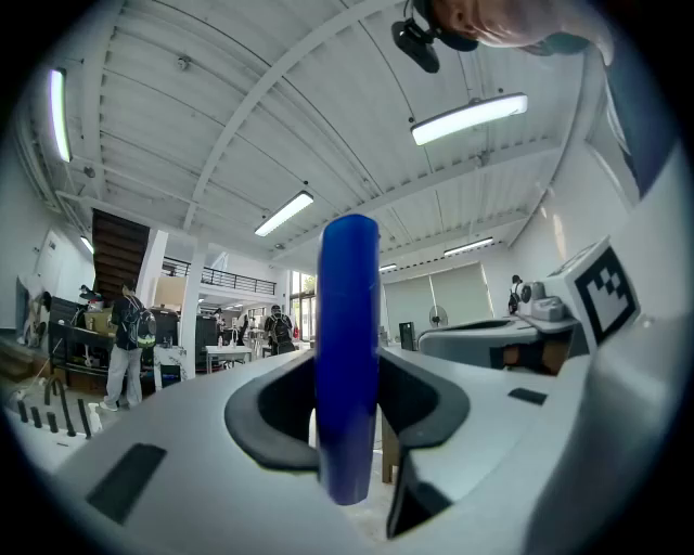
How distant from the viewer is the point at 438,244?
3.316m

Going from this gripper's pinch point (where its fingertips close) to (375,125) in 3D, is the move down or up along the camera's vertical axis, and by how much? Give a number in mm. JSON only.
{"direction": "up", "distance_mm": 1454}

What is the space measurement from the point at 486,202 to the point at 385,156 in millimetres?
2140

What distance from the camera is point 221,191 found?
1.772 meters

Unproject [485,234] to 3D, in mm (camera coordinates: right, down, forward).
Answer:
(3584, -971, 3361)

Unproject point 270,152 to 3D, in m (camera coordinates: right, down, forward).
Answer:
(-0.780, -1.275, 1.413)

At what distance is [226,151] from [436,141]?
2.249 metres

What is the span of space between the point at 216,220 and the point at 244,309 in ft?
17.443

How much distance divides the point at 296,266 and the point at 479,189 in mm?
4184

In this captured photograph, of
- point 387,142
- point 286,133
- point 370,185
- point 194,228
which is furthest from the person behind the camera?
point 194,228

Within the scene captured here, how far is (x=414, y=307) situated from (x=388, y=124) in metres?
5.253

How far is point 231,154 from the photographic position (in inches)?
52.16

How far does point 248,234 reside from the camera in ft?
9.400

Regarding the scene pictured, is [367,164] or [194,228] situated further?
[194,228]

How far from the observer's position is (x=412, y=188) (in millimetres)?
1904

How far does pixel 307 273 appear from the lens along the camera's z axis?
445.9 cm

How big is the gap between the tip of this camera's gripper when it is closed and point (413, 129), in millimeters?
1659

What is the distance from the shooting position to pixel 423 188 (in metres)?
1.824

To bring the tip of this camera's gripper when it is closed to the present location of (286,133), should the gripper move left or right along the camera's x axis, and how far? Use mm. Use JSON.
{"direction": "left", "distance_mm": 562}

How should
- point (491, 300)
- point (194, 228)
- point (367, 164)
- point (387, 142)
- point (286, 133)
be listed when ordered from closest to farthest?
point (286, 133) → point (387, 142) → point (367, 164) → point (194, 228) → point (491, 300)

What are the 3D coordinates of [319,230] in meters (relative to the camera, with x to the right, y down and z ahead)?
(-0.432, -0.730, 2.746)

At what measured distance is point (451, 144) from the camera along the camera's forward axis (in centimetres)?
134.5

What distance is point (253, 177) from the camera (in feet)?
5.508

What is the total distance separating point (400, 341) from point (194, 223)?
6.186 meters

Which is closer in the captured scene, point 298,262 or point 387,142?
point 387,142

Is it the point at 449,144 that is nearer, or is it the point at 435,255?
the point at 449,144

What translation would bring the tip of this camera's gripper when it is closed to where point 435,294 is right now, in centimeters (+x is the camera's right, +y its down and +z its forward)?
(299.1, 66.2, 486.6)
